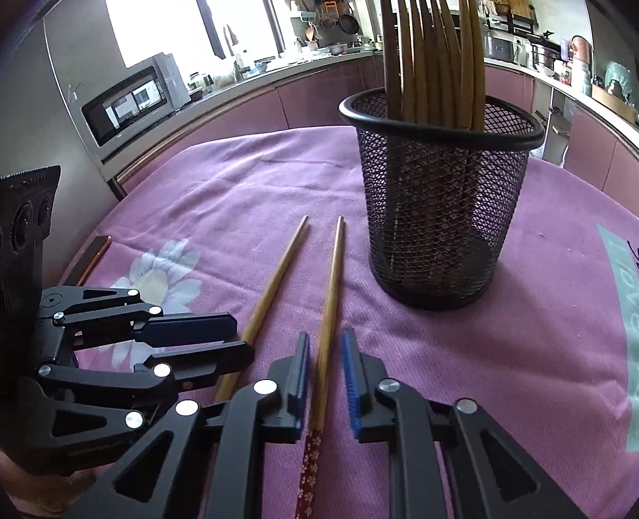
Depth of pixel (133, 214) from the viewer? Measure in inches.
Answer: Roughly 12.2 in from the viewpoint.
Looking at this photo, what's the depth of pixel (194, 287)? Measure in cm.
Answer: About 17.2 cm.
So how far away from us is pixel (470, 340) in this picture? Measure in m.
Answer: The camera is 0.104 m from pixel (470, 340).
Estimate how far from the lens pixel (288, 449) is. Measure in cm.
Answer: I'd estimate 8.9 cm.
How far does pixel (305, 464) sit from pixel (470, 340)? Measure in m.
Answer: Roughly 0.097 m.
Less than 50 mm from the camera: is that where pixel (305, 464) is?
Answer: No
